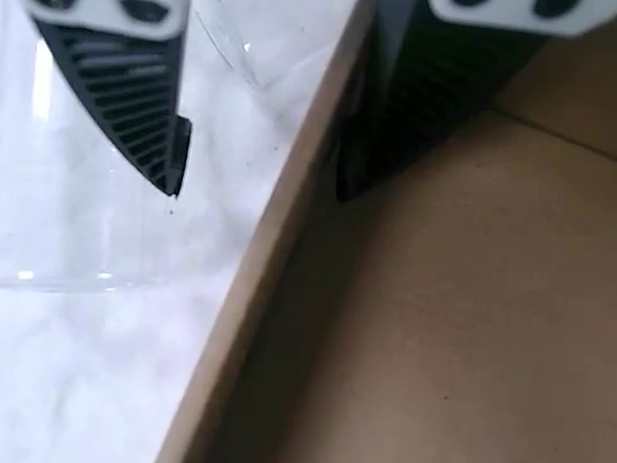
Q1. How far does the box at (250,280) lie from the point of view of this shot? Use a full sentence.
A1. The photo places the box at (250,280) at a depth of 10.2 cm.

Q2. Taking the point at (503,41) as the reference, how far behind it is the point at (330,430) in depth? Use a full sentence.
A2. How much farther the point at (330,430) is than the point at (503,41) from the camera: 5.3 cm.

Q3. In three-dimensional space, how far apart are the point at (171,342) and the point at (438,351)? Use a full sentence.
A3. A string stretched from the point at (171,342) to the point at (438,351) would measure 7.5 cm.

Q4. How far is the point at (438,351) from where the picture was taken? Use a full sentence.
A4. Looking through the camera, the point at (438,351) is about 14.2 cm away.

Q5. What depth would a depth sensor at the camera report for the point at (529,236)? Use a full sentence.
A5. From the lens, the point at (529,236) is about 14.8 cm away.

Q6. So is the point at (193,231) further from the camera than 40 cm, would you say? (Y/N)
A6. N

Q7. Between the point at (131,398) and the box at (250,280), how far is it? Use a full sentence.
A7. A string stretched from the box at (250,280) to the point at (131,398) would measure 7.1 cm.

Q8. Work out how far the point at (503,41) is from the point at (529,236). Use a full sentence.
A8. The direct distance between the point at (503,41) and the point at (529,236) works out to 7.6 cm.

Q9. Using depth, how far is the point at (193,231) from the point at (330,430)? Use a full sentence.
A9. The distance of the point at (193,231) from the point at (330,430) is about 6.8 cm.

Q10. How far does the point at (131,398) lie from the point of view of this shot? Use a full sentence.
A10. The depth of the point at (131,398) is 14.8 cm.

